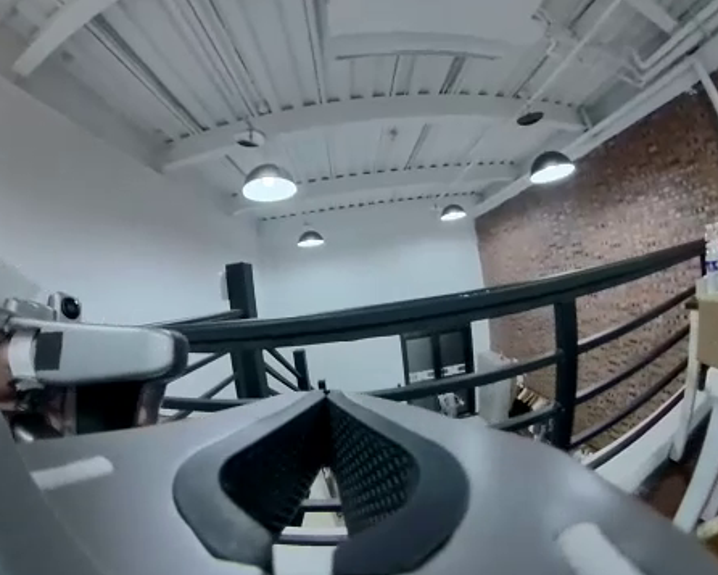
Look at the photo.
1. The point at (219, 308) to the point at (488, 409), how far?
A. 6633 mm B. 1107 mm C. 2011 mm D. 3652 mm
A
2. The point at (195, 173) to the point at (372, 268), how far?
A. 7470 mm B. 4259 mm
B
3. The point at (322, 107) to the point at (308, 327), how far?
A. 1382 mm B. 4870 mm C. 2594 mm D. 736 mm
C
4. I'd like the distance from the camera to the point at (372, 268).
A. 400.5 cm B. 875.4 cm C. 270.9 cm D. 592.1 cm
D
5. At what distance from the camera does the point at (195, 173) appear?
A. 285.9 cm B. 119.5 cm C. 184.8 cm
A
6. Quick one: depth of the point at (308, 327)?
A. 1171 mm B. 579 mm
B
